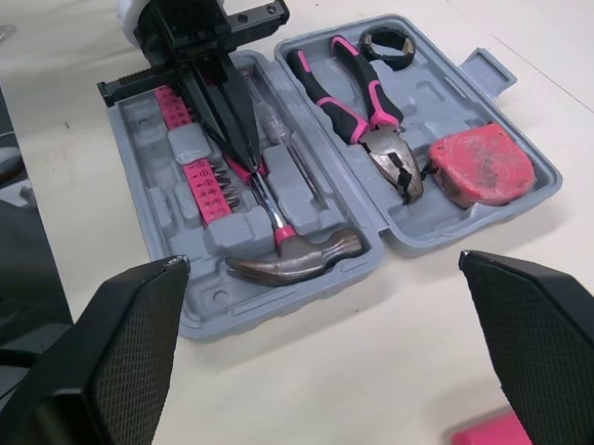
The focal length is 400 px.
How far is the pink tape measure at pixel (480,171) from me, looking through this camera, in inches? about 9.7 inches
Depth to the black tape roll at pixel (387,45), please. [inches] about 13.0 inches
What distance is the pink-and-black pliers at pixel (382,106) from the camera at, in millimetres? about 273 millimetres
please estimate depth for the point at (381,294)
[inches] about 8.9 inches
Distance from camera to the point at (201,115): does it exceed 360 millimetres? no
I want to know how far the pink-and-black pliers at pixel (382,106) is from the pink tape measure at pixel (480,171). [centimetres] about 7.6 centimetres
